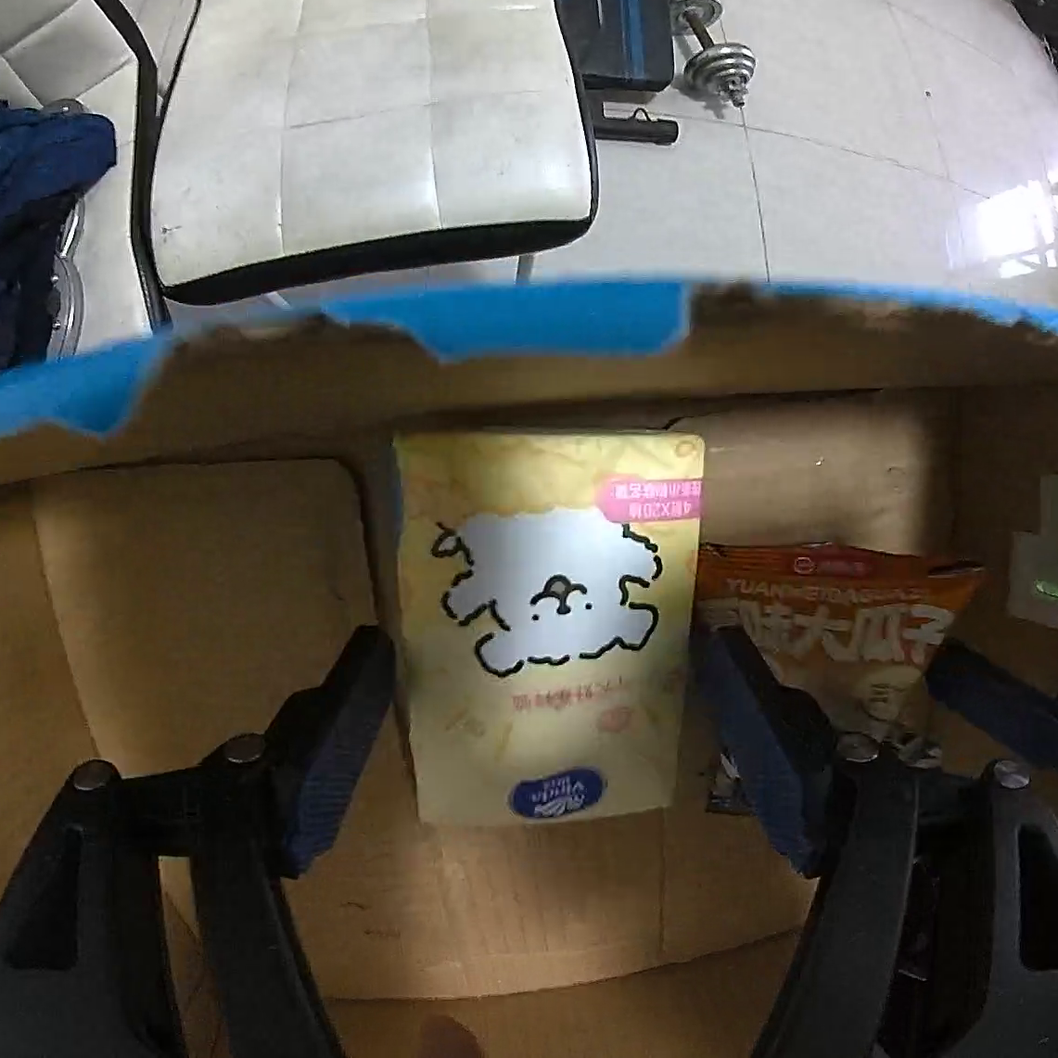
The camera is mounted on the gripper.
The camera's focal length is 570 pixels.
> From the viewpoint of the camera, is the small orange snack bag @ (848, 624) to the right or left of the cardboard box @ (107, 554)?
right
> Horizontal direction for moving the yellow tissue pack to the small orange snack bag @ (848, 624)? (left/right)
right
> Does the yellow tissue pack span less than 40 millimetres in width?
no
